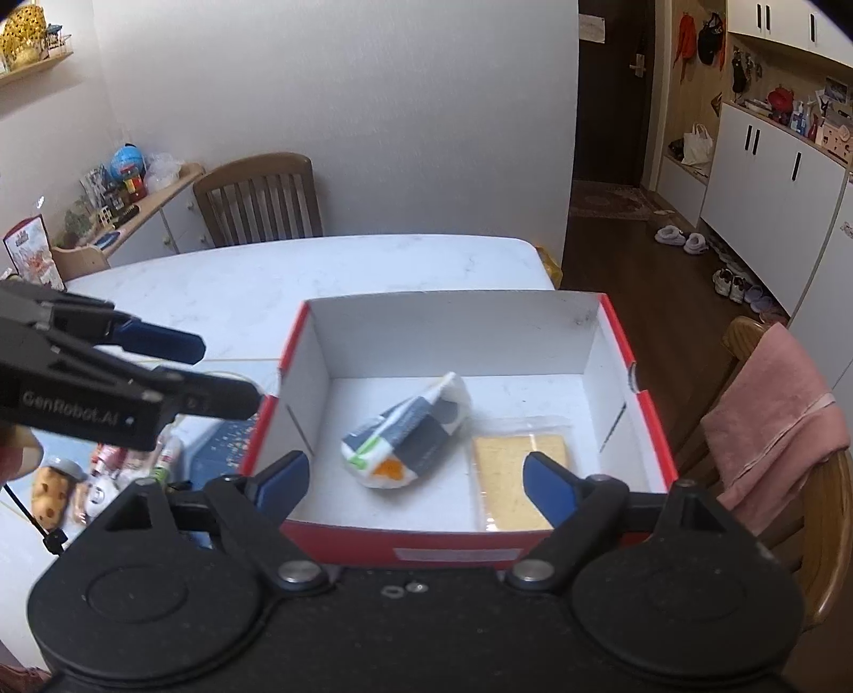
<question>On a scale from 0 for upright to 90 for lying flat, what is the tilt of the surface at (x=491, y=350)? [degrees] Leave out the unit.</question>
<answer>2</answer>
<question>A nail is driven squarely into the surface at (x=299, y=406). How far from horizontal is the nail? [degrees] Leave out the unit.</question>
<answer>0</answer>
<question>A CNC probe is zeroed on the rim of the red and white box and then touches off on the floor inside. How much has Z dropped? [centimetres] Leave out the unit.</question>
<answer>10</answer>
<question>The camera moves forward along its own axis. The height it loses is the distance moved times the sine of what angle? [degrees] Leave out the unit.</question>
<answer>44</answer>
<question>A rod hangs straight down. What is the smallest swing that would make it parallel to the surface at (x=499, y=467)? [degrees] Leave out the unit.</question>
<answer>89</answer>
